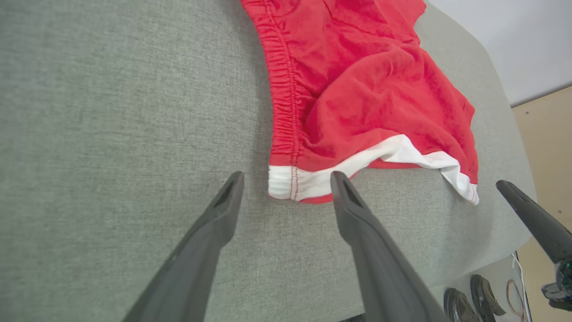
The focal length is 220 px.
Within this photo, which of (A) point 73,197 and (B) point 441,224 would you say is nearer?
(A) point 73,197

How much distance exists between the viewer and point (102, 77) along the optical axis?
0.348 ft

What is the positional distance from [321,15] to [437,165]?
172mm

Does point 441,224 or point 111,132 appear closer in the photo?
point 111,132

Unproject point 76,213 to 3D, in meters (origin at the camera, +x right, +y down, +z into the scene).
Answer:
(-0.094, 0.027, 0.095)

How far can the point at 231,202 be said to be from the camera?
85 mm

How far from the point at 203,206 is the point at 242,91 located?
7.3 cm

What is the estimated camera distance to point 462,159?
0.223 m

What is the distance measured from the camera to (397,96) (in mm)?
196

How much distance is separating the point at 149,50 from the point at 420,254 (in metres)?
0.266

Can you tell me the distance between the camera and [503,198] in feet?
0.995

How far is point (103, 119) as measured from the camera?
4.09 inches

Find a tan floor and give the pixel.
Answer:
(545, 133)

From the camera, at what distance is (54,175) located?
93 millimetres

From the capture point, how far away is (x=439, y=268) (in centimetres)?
21.3

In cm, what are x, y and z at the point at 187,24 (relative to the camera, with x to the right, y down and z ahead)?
(-5.8, -7.8, 13.0)

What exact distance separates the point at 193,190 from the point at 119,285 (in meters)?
0.055
